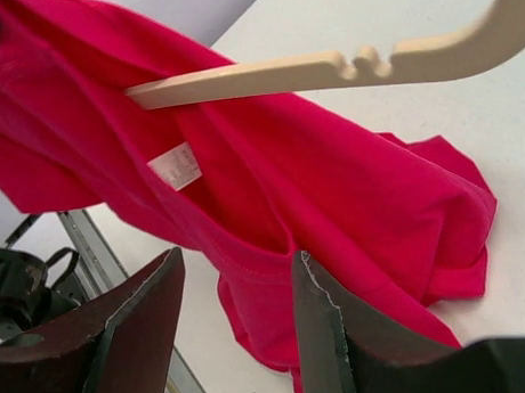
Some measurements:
Query: Exercise: find the lateral displacement from the fingertips to the t-shirt at (347, 182).
Result: Something like 63 mm right.
Query: How much farther forward along the gripper's axis is the t-shirt at (347, 182) than the fingertips?
Result: Close to 109 mm.
